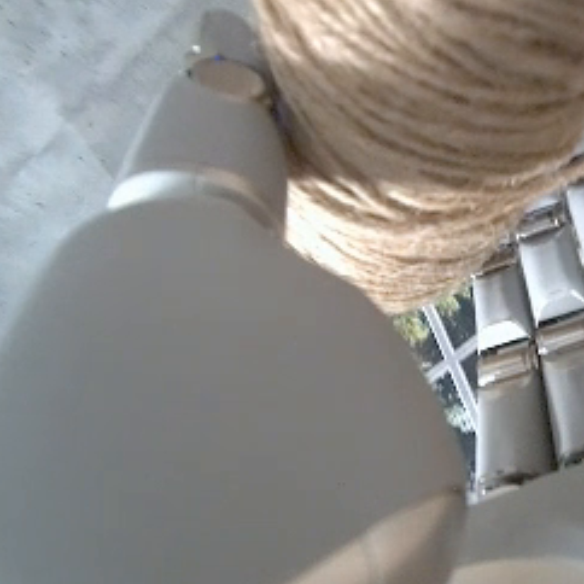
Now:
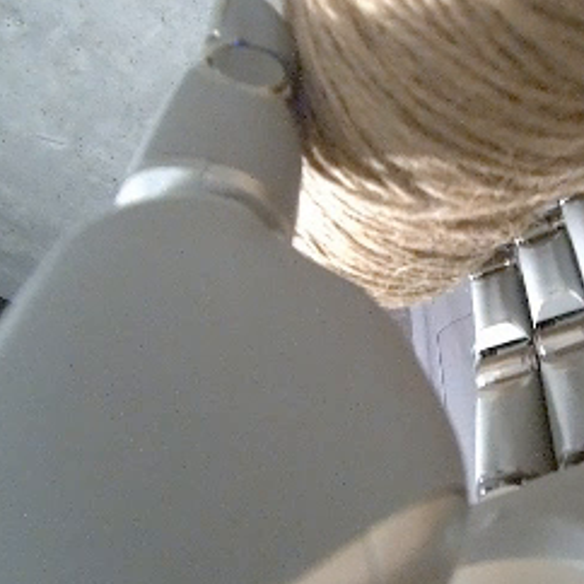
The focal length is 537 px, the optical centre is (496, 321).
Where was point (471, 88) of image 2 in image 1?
moved
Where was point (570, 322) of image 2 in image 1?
moved
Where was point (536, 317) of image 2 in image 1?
moved
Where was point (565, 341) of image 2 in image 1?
moved
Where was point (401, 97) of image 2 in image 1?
moved
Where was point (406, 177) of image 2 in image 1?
moved
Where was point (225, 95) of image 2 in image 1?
moved
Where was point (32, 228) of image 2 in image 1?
out of view
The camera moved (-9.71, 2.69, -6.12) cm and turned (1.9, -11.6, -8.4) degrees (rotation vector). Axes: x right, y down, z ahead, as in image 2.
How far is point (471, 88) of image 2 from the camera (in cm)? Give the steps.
Same point in image 1: it moved, so can't triangulate
Depth ~ 8.5 cm
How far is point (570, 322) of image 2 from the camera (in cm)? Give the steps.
Same point in image 1: it moved, so can't triangulate
Depth ~ 12.6 cm
